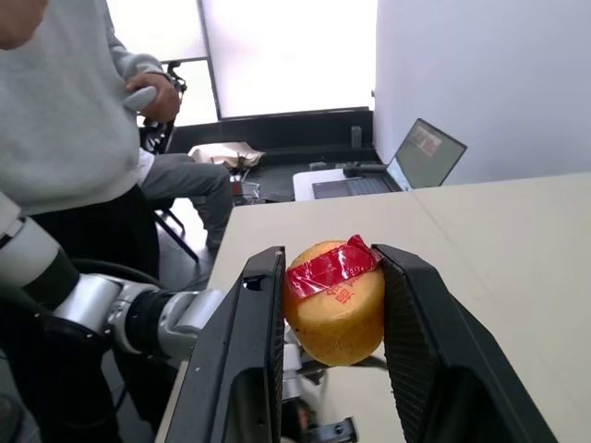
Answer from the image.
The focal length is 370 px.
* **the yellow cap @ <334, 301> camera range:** 8.5 cm
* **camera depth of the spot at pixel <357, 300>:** 8.5 cm
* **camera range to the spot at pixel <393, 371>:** 8.4 cm
